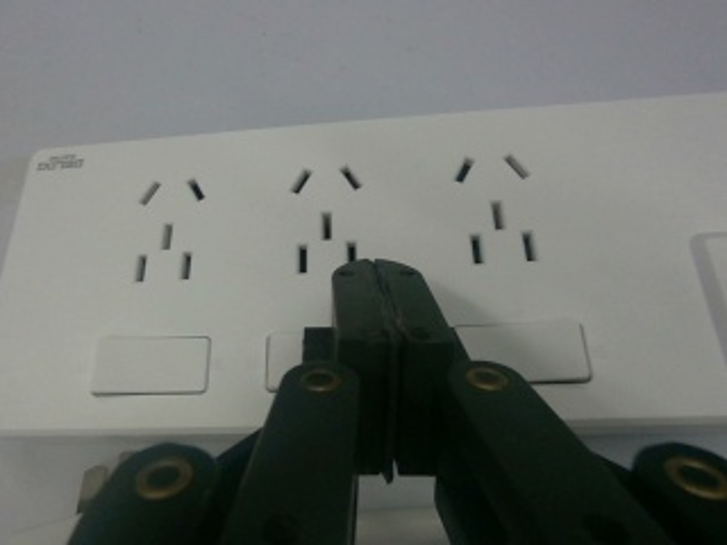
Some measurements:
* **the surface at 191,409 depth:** 11.4 centimetres
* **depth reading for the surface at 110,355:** 12.0 centimetres
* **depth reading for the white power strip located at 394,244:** 12.7 centimetres
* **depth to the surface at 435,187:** 13.3 centimetres
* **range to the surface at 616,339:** 11.6 centimetres
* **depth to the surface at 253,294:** 12.4 centimetres
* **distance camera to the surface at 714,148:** 13.2 centimetres
